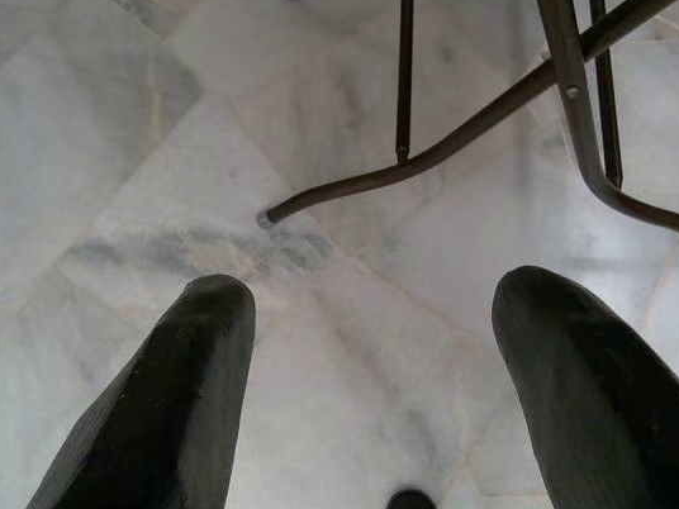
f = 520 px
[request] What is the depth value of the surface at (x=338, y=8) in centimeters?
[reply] That's 85.2 cm.
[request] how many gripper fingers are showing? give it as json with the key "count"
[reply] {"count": 2}
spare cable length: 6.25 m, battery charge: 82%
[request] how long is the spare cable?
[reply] the spare cable is 6.25 m long.
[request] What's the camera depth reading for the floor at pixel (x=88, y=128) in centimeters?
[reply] About 82.1 cm.
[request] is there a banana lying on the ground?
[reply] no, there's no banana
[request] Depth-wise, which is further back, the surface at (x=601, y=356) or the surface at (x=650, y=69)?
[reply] The surface at (x=650, y=69) is the more distant one.
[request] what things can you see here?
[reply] there's a marble-looking tiled floor, some dark metal tube legs, two dark gripper fingers and a small dark round thing at the bottom edge.
